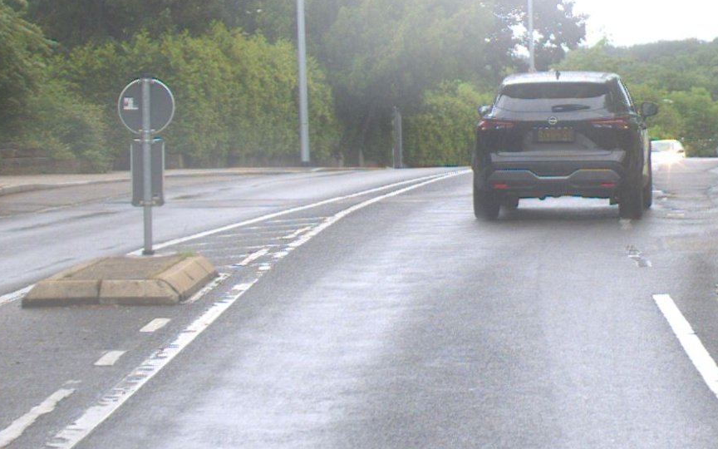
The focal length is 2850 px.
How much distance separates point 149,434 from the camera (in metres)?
12.2

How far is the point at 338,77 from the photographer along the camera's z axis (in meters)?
78.6

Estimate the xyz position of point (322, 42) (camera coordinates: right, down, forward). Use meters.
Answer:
(-1.04, -5.07, 79.77)

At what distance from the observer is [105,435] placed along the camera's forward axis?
12286 millimetres

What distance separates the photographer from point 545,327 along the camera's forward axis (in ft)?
56.0

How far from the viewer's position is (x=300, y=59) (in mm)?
73998

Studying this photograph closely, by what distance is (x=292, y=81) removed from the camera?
71959 mm

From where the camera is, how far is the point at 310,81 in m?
74.2

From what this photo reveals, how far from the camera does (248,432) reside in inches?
489

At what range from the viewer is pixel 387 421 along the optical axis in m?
12.5
